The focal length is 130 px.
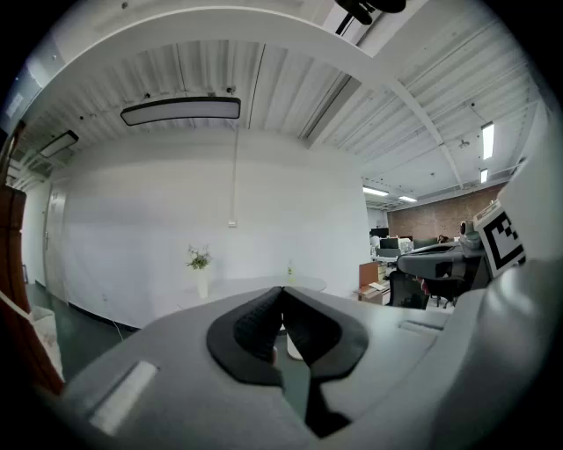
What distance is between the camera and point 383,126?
1372mm

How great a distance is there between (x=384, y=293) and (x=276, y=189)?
6.161 feet

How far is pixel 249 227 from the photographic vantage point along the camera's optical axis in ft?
4.46

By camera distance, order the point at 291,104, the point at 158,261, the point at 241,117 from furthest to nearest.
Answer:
the point at 241,117
the point at 291,104
the point at 158,261

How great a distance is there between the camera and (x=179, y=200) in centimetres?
117.7

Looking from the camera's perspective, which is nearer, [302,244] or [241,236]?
[241,236]

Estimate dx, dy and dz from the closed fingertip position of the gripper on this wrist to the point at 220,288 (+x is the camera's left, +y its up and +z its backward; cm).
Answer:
(50.8, -47.9, -87.1)

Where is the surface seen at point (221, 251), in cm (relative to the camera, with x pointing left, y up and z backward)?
(59.7, -27.5, -125.0)

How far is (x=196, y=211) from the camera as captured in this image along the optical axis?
1222mm

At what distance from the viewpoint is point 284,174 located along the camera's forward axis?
1.55 metres

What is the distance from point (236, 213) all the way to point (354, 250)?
63.44 inches

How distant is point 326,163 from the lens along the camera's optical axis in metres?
1.77

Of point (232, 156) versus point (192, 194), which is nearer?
point (192, 194)

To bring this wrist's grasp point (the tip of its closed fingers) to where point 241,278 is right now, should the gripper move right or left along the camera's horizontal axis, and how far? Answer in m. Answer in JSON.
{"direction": "left", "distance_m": 0.411}

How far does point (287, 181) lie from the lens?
60.87 inches

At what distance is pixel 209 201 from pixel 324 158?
162.7cm

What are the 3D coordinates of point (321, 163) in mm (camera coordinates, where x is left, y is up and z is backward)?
(-572, 858, -1742)

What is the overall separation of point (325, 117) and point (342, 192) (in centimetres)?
101.4

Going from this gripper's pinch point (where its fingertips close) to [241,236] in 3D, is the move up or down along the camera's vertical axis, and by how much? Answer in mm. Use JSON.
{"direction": "down", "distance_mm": 74}

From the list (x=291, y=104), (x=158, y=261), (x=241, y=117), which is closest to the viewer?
(x=158, y=261)

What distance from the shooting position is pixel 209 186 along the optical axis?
128.9cm

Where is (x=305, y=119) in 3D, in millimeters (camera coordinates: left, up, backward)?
(-312, 1324, -1414)

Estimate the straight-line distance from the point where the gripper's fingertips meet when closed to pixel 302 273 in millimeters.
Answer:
1458

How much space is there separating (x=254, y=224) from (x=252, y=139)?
1.09 metres

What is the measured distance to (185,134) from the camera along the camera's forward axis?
4.116 ft

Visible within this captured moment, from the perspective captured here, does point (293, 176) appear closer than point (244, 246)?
No

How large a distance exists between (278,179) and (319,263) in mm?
1114
